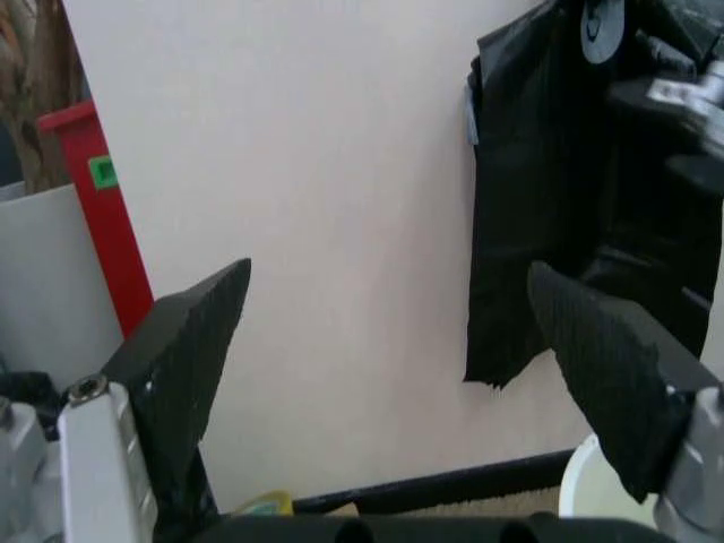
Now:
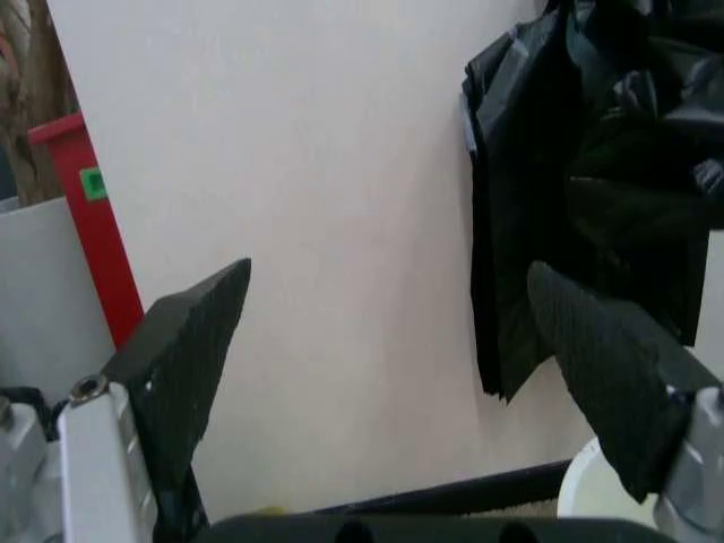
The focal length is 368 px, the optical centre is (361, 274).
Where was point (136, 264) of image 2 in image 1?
[146, 253]
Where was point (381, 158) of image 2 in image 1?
[388, 154]
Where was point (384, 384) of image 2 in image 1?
[387, 374]
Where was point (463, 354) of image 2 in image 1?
[465, 346]
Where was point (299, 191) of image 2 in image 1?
[307, 185]
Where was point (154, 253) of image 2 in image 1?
[164, 243]
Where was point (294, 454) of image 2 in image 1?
[299, 440]
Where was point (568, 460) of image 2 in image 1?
[567, 452]
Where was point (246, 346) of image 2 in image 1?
[253, 335]
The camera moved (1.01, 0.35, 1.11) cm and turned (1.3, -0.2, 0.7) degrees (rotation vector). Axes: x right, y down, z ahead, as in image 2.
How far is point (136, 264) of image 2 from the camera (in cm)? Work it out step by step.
In image 1: (146, 253)
Lens distortion: small
Corrected for the turn = (146, 253) rotated by (-1.3, 0.2, -0.7) degrees = (148, 264)
Parallax in x = 148 - 136 = 12 px
Pixels from centre = 148 - 361 = -213 px
Depth = (focal length * move right - pixels from centre * move ahead) / parallax = (368 * 1.01 - (-213) * 1.11) / 12 = (371.68 - (-236.43)) / 12 = 608.11 / 12 = 50.7 cm
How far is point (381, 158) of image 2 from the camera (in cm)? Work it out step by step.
In image 1: (388, 154)
Lens distortion: small, but non-square pixels can throw off triangulation
Depth by eye: about 47.5 cm
